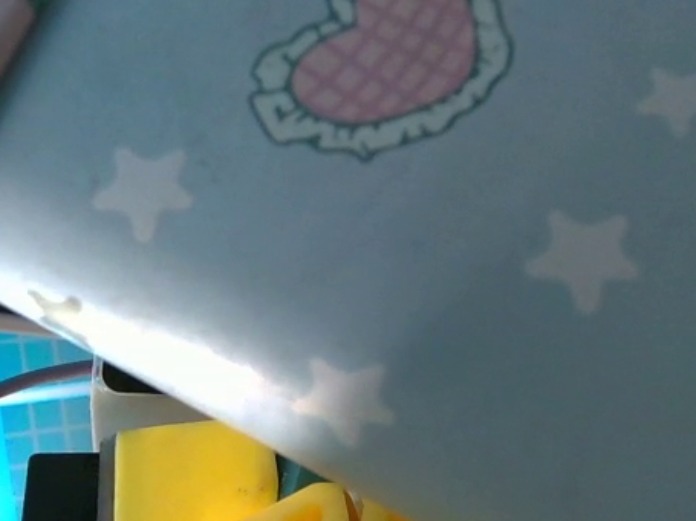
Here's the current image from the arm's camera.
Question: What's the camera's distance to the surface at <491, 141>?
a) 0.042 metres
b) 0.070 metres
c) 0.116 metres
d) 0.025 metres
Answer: a) 0.042 metres

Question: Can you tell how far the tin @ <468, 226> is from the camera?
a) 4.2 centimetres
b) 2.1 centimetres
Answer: a) 4.2 centimetres

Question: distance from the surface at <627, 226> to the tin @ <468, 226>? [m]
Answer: 0.011 metres

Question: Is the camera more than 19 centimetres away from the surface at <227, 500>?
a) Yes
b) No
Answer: b) No

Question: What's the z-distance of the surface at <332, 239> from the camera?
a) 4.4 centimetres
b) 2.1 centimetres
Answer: a) 4.4 centimetres

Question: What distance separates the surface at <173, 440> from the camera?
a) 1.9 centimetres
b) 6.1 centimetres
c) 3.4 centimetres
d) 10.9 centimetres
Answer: d) 10.9 centimetres

